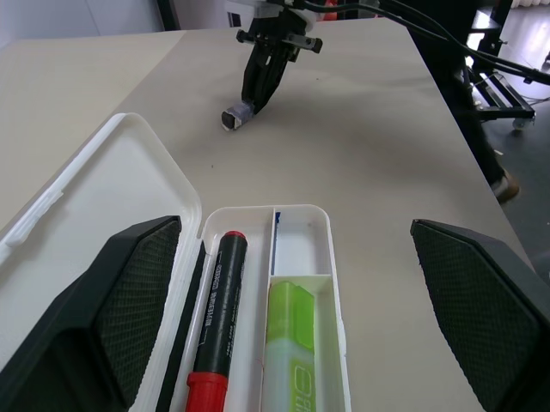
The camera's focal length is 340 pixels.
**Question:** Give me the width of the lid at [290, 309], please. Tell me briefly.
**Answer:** 2.5 centimeters wide.

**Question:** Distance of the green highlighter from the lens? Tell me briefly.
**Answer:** 16.1 centimeters from the camera.

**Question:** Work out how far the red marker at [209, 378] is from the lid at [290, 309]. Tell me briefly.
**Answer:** ~5.3 centimeters

